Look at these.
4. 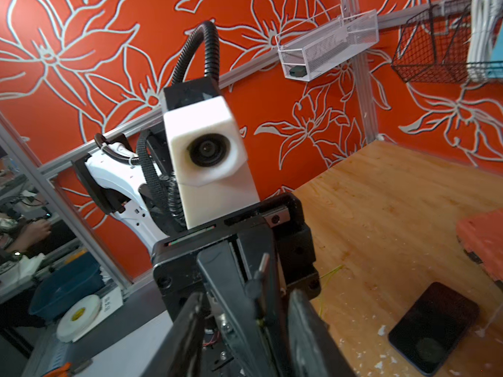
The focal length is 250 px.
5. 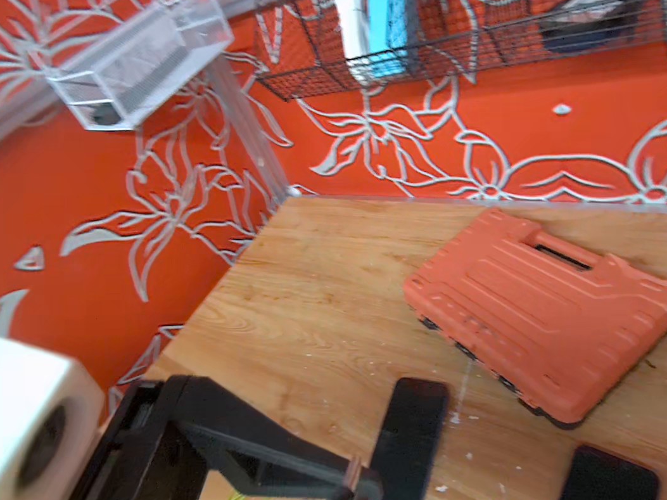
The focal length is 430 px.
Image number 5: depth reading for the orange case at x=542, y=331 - 18 in
